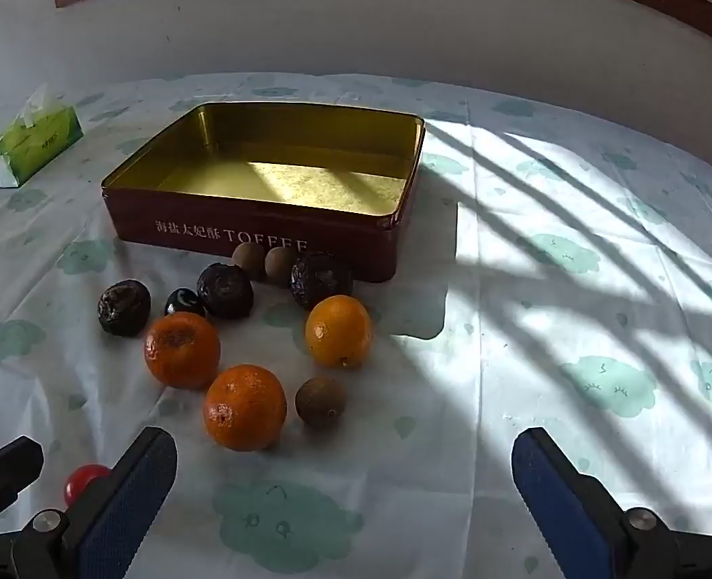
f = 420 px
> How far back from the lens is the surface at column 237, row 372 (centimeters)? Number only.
18.5
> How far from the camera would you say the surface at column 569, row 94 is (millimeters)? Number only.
623
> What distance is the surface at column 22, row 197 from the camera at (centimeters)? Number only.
37.2
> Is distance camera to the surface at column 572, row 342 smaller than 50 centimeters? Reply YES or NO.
YES
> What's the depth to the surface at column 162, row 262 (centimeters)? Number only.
28.6
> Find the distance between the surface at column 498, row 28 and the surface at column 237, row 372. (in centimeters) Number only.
69.6
